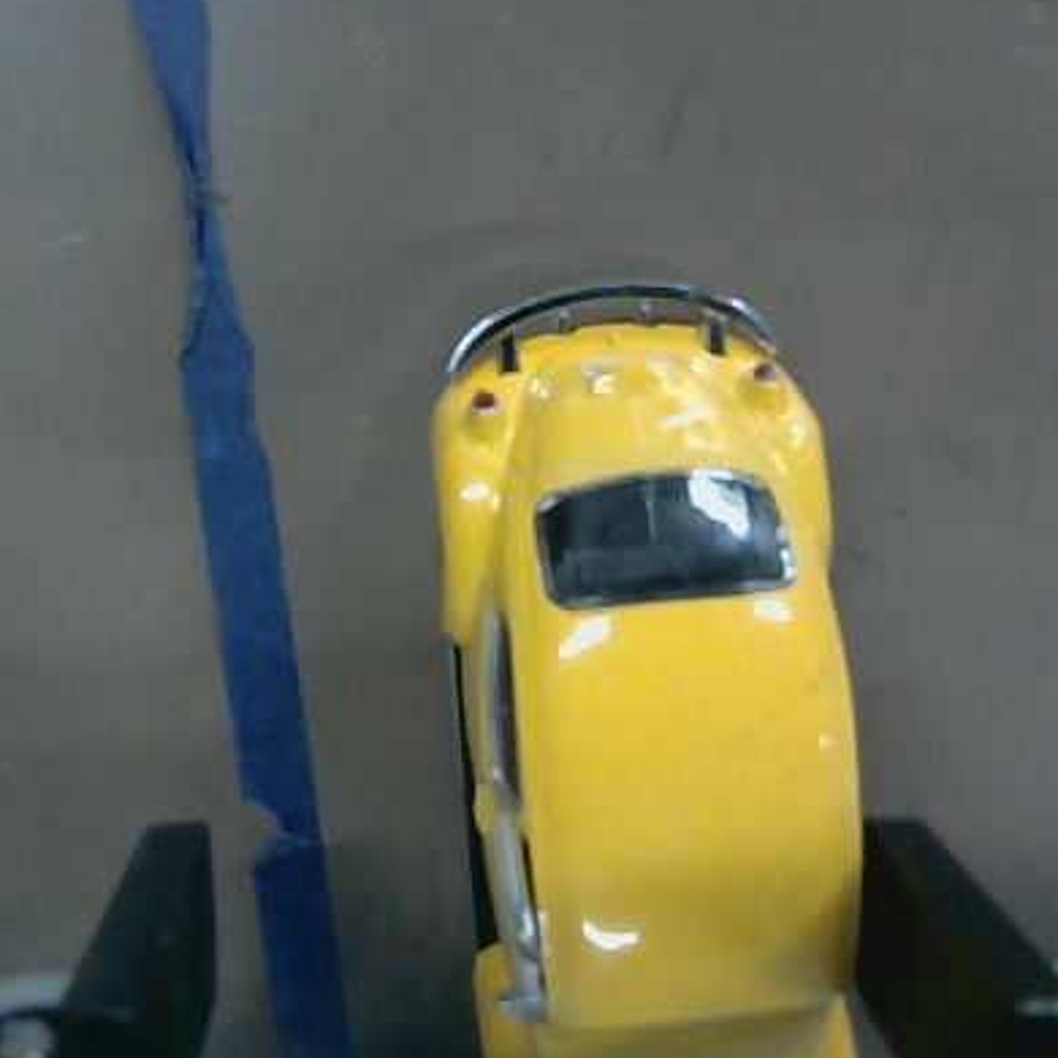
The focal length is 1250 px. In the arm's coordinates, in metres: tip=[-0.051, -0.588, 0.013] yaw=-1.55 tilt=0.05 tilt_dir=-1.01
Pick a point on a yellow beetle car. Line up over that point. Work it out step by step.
Yellow beetle car: pixel (630, 457)
Going straight down, the gripper lands at: (529, 878)
Error right in the image ≈ 0.010 m
Error up in the image ≈ 0.056 m
Image right, in the arm's axes = (cos(yaw), sin(yaw)) = (cos(-1.55), sin(-1.55)) = (0.021, -1.000)
Image up, in the arm's axes = (-sin(yaw), cos(yaw)) = (1.000, 0.021)
Move = error right × image right + error up × image up = 0.010 × (0.021, -1.000) + 0.056 × (1.000, 0.021) = (0.056, -0.009) m
Goal = tip + move = (-0.051, -0.588) + (0.056, -0.009) = (0.005, -0.597) m
Length of the move = √(0.056² + (-0.009)²) = 0.057 m
Already lined up (within 0.02 m)? 0.057 ≥ 0.02, so no
